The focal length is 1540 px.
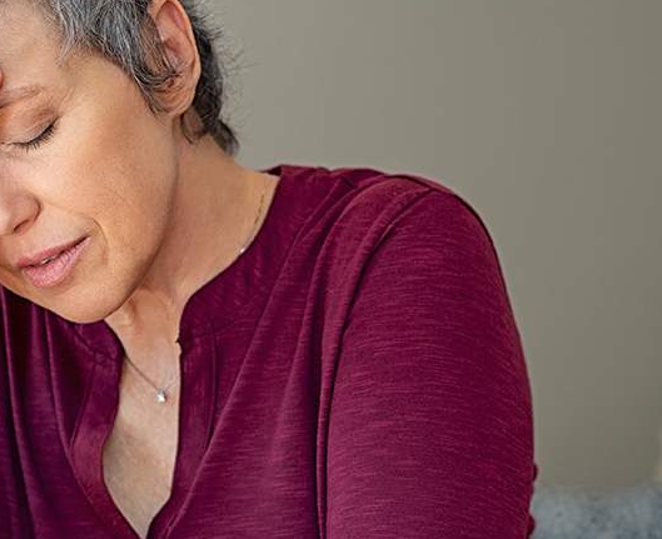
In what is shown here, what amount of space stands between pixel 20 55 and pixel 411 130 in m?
2.68

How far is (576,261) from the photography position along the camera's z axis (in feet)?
13.3

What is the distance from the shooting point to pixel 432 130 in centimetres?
374

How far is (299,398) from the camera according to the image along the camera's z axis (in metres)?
1.15

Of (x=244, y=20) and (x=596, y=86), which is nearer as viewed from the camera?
(x=244, y=20)

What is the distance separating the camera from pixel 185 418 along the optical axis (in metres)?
1.20

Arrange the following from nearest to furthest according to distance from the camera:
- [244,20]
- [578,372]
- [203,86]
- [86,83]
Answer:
[86,83]
[203,86]
[244,20]
[578,372]

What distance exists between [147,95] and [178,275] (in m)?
0.17

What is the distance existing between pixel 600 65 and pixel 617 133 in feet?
0.61

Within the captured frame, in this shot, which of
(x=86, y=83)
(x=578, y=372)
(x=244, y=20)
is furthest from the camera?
(x=578, y=372)

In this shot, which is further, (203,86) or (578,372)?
(578,372)

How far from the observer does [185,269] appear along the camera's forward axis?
1.25 meters

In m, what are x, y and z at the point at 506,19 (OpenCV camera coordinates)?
(0.44, -0.63, 3.95)

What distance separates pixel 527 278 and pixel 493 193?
24 cm

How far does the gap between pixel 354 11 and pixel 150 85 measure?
251cm

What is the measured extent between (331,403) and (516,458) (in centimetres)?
14

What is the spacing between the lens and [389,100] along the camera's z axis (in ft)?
12.0

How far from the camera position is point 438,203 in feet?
3.90

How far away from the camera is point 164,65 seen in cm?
117

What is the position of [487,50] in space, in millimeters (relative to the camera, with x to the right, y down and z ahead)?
(388, -544, 3900)

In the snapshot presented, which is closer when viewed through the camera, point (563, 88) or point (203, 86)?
point (203, 86)

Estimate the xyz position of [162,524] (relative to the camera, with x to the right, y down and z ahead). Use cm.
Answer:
(-13, 20, 117)

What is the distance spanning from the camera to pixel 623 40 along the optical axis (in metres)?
4.25
